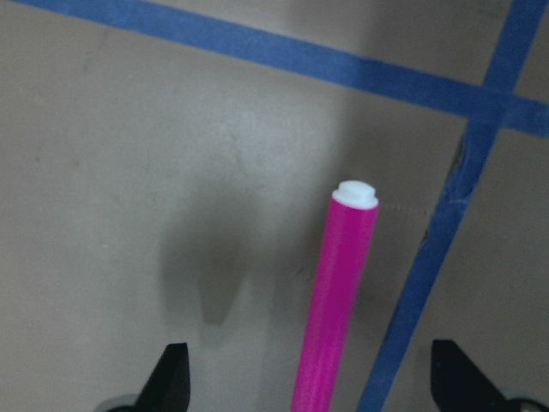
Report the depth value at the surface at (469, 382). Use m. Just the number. 0.109
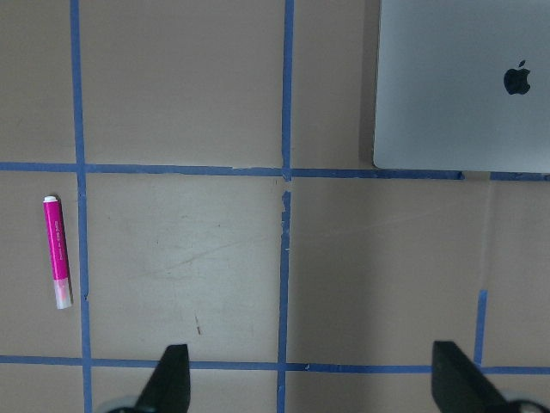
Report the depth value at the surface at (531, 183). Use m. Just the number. 0.461
